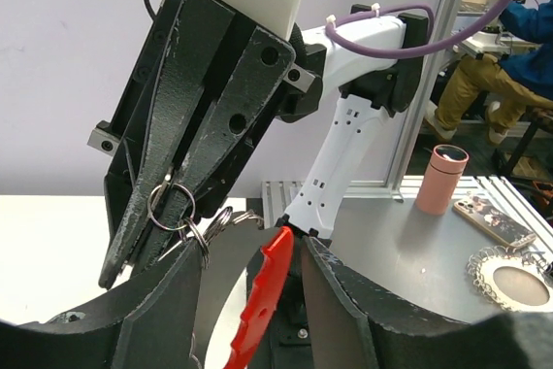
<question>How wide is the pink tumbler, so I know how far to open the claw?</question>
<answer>About 64 millimetres.</answer>
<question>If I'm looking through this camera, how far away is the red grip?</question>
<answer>About 217 millimetres.</answer>
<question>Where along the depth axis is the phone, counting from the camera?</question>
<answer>About 787 millimetres.</answer>
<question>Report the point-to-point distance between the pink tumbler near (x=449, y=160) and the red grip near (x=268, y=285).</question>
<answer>About 631 millimetres.</answer>
